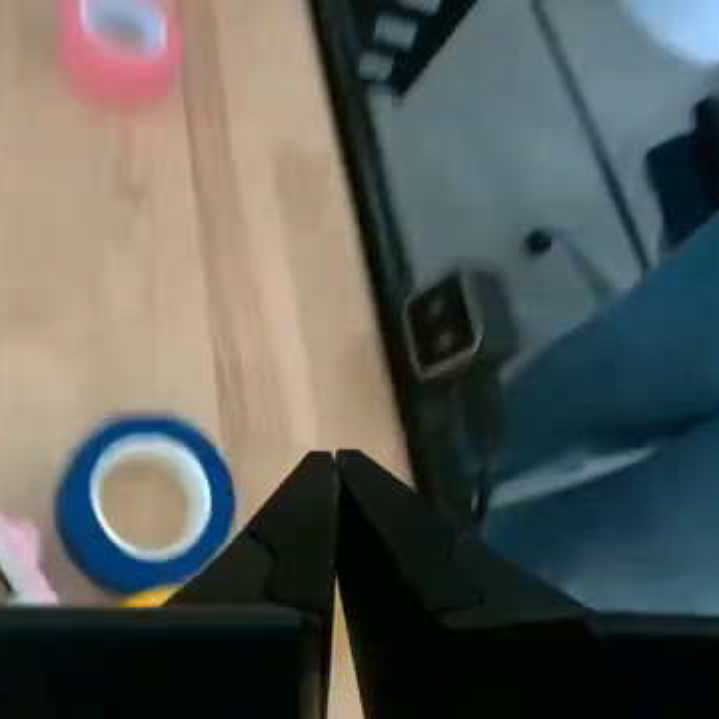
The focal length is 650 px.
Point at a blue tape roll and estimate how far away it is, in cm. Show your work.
Position in the image: (128, 568)
Endpoints: (80, 567), (207, 440)
Size in the image = √((207 - 80)² + (567 - 440)²) = 180 px
True size ≈ 6.5 cm
Distance from the camera = focal length × true size / size in the image = 650 × 6.5 / 180 = 23.5 cm
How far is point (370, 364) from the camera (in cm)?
33.6
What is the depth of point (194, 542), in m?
0.238
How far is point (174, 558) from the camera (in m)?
0.233
